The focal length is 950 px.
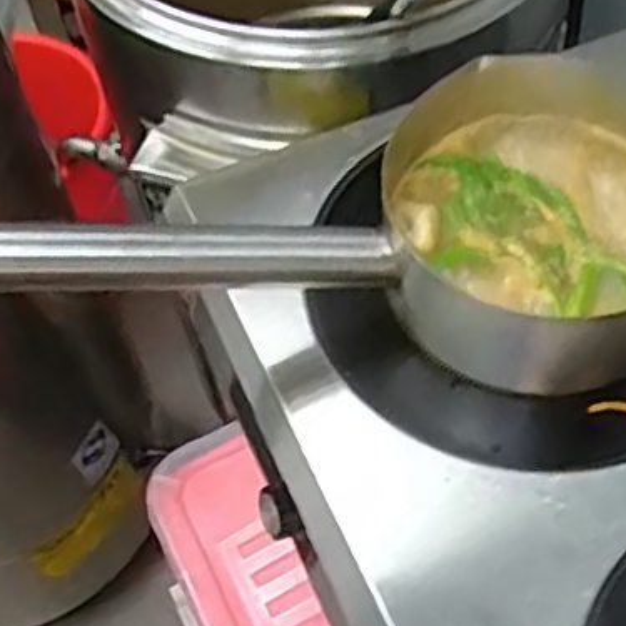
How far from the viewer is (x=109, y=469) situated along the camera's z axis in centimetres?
109.5

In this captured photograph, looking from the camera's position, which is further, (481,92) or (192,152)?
(192,152)

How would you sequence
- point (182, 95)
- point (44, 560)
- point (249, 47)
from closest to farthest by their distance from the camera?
point (249, 47) < point (182, 95) < point (44, 560)

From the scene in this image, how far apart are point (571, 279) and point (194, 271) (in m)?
0.222

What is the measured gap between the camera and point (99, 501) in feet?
3.612

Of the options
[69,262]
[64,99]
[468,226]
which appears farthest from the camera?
[64,99]

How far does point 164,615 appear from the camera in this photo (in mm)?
1305

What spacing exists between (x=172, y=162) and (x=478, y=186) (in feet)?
1.020

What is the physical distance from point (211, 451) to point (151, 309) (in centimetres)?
52.3

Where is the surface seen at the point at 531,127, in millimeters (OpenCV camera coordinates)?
(148, -125, 640)

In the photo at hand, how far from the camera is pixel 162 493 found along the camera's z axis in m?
0.825

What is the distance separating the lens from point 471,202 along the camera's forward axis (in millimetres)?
608

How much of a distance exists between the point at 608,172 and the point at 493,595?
12.56 inches

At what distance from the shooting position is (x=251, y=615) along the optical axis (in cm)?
76.0

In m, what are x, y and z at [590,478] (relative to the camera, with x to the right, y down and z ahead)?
(0.205, 0.122, 0.686)

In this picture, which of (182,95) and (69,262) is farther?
(182,95)

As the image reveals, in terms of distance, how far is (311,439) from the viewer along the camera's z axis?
2.206 ft

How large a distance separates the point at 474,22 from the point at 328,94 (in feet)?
0.416

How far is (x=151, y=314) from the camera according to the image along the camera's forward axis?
4.468 feet

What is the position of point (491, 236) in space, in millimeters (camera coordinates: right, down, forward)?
(112, -48, 592)

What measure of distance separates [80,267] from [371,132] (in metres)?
0.256

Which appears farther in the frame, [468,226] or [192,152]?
[192,152]

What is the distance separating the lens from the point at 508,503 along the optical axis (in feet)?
2.277
